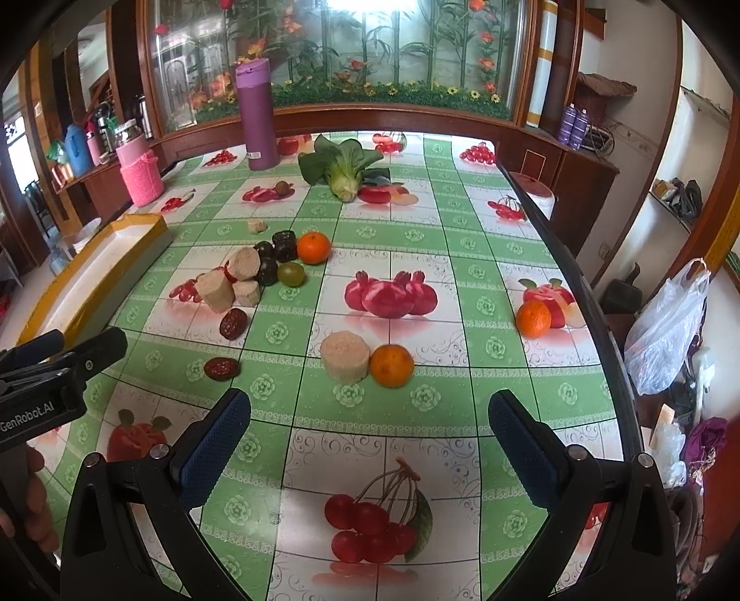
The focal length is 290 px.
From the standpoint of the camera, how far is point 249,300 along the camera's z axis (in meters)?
0.250

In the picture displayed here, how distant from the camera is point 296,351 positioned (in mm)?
228

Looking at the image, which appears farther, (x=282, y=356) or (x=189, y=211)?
(x=189, y=211)

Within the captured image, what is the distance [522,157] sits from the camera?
3.533ft

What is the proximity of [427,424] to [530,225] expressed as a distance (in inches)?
13.48

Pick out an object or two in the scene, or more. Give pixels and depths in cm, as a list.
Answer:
- leafy green cabbage [345,167]: 37.0 cm
- table [463,259]: 30.7 cm
- green fruit [292,274]: 26.1 cm

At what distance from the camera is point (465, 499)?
0.152m

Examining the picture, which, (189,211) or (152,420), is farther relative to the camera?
(189,211)

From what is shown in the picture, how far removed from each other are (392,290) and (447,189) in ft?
0.818

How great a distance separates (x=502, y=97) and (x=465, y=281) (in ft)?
4.132

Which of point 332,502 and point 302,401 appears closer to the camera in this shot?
point 332,502

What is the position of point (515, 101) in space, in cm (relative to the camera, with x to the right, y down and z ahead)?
(68.4, -95.6, 92.3)

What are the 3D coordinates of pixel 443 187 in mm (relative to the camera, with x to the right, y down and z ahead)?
(124, -197, 424)

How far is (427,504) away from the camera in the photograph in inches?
5.95

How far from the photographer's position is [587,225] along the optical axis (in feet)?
3.867

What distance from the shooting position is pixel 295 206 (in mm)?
376

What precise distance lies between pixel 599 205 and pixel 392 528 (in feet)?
5.517

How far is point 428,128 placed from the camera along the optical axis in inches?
41.04
